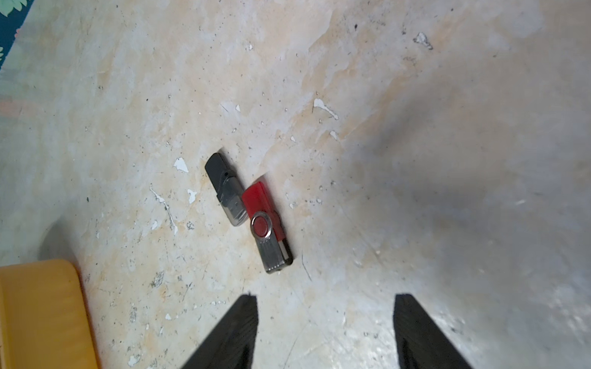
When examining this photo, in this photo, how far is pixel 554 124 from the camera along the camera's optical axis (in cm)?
9.9

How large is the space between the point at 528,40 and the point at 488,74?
0.019 meters

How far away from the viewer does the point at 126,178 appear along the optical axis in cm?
27.6

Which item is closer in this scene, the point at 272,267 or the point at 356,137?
the point at 356,137

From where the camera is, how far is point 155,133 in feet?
0.821

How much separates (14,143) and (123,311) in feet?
1.329

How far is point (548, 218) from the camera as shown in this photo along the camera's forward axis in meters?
0.101

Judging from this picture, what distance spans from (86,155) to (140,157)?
0.116m

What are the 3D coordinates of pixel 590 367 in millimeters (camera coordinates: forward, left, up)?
(97, -115, -67)

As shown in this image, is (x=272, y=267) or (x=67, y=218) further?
(x=67, y=218)

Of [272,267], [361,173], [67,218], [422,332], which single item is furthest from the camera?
[67,218]

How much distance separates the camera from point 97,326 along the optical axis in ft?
0.998

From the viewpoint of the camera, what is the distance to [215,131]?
0.681 ft

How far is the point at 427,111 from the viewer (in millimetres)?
125

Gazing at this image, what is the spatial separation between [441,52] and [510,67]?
3.1 cm

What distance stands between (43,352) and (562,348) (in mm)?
387

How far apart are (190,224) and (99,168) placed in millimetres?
167

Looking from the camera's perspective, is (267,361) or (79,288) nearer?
(267,361)

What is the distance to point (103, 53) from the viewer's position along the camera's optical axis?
0.306 metres

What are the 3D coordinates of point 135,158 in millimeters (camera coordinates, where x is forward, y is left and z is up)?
(268, 160, 25)

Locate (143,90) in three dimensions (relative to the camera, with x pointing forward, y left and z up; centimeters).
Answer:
(26.2, 15.1, 8.9)

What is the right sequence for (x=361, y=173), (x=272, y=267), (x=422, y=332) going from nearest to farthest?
(x=422, y=332) → (x=361, y=173) → (x=272, y=267)

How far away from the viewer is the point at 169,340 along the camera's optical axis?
23.7cm
